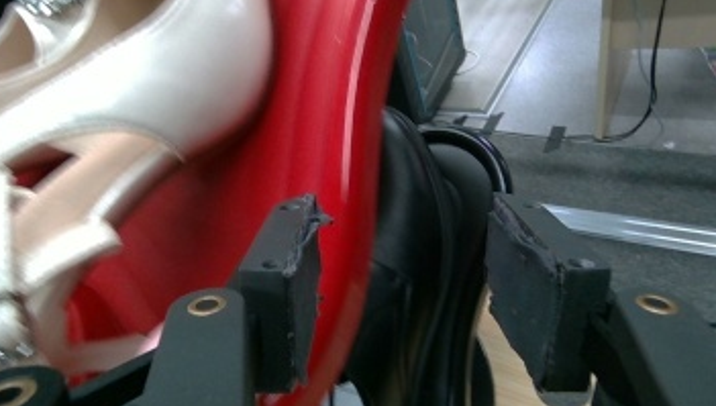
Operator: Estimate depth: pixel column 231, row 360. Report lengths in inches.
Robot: 2.4 in
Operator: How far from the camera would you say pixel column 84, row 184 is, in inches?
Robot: 5.5 in
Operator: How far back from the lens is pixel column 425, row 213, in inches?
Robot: 11.6 in
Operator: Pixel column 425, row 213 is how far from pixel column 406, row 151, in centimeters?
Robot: 4.6 cm
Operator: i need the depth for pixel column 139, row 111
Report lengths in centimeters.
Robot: 14.5 cm
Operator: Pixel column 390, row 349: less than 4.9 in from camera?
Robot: No
